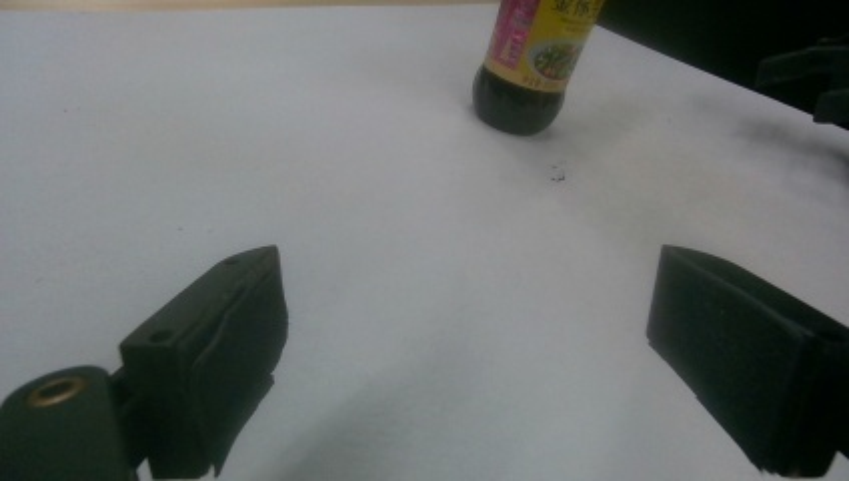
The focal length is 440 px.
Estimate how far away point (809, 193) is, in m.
0.350
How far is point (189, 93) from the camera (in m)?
0.255
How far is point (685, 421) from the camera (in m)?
0.165
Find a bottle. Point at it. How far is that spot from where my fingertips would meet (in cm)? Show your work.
Where the fingertips would meet: pixel (461, 269), depth ≈ 11.4 cm
Bottle: pixel (541, 33), depth ≈ 25.9 cm
Ahead = object depth - fingertip depth = 25.9 - 11.4 = 14.5 cm
Right of the fingertips ≈ 6.0 cm
Down from the fingertips ≈ -13.2 cm
Distance = √(ahead² + right² + down²) = √(14.5² + 6.0² + (-13.2)²) = 20.5 cm
